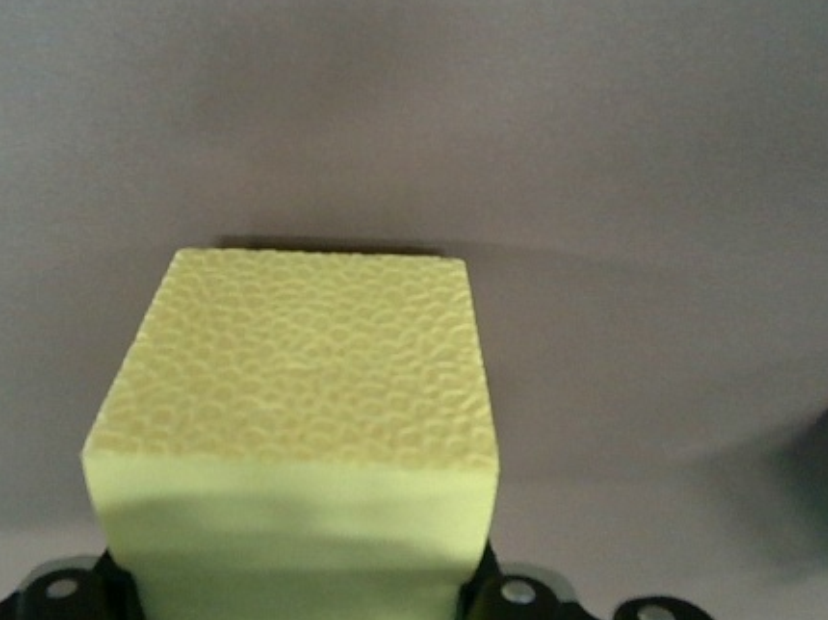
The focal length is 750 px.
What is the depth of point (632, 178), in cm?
15.3
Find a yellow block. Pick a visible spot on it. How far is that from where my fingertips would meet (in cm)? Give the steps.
Where the fingertips would meet: at (311, 544), depth ~ 16.4 cm
Yellow block: at (289, 455), depth ~ 10.6 cm
Ahead = object depth - fingertip depth = 10.6 - 16.4 = -5.8 cm
Right of the fingertips ~ 0.1 cm
Down from the fingertips ~ -3.5 cm
Total distance = sqrt(ahead**2 + right**2 + down**2) = sqrt((-5.8)**2 + 0.1**2 + (-3.5)**2) = 6.8 cm
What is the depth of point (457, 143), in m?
0.149
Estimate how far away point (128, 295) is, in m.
0.167
